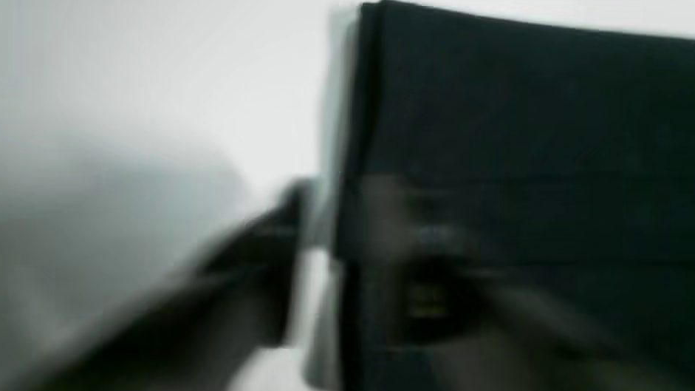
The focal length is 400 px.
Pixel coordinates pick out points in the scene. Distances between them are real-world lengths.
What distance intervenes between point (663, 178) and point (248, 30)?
199 millimetres

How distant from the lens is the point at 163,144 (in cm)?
17.7

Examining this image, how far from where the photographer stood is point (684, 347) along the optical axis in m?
0.168

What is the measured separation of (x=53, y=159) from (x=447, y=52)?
17.7 cm

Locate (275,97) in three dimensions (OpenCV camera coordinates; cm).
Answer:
(-3.3, -4.4, 18.3)

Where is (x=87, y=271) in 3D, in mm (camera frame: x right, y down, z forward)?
(-109, 32, 167)

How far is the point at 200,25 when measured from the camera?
0.611 ft

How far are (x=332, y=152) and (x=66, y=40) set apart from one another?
5.18 inches

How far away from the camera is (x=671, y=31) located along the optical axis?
0.199 metres

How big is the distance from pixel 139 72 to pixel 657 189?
0.776 ft

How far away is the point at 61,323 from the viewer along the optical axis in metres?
0.163

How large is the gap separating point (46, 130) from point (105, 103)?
0.090 ft

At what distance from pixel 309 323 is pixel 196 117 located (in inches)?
4.05

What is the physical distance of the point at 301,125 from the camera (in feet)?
0.590

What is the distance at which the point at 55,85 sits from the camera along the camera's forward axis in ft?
0.584

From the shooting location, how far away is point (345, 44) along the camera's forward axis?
0.187 m

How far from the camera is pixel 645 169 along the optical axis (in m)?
0.177

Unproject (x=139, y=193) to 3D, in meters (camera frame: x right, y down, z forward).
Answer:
(-0.089, -0.001, 0.173)
